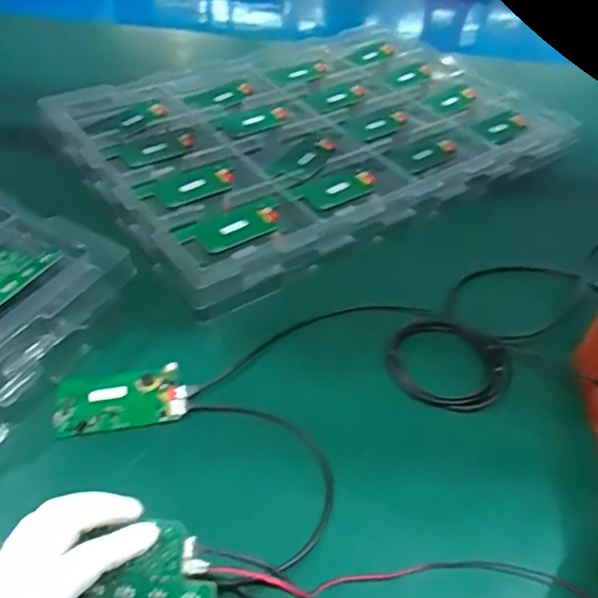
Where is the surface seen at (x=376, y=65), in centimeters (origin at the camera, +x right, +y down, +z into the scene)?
(13.1, -39.2, 95.3)

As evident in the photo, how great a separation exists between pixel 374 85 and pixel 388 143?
16.5 cm

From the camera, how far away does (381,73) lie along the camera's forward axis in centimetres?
94.0

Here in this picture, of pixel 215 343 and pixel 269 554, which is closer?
pixel 269 554

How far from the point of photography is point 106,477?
1.535 feet

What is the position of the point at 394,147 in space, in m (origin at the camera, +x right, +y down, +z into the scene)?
(0.134, -0.212, 0.797)

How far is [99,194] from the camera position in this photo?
27.08 inches

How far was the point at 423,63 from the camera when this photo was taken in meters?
1.000

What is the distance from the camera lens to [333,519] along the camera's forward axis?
44.9 cm

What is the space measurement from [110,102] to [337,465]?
607 mm

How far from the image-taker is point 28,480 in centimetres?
46.2

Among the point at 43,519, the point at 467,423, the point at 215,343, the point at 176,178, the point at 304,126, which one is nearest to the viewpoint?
the point at 43,519

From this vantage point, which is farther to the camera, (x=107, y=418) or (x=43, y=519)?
(x=107, y=418)

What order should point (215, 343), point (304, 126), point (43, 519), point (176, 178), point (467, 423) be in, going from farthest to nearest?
point (304, 126) → point (176, 178) → point (215, 343) → point (467, 423) → point (43, 519)

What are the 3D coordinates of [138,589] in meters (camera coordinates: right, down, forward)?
(-0.105, 0.190, 0.371)

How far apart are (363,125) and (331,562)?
23.80 inches

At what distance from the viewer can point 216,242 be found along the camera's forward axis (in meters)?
0.642

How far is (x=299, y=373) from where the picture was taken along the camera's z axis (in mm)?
549

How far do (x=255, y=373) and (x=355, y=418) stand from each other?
0.103 metres

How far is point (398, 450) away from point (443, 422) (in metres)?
0.054

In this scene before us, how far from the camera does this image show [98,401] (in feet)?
1.678

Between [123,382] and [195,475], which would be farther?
[123,382]

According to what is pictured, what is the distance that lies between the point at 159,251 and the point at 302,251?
0.511 ft
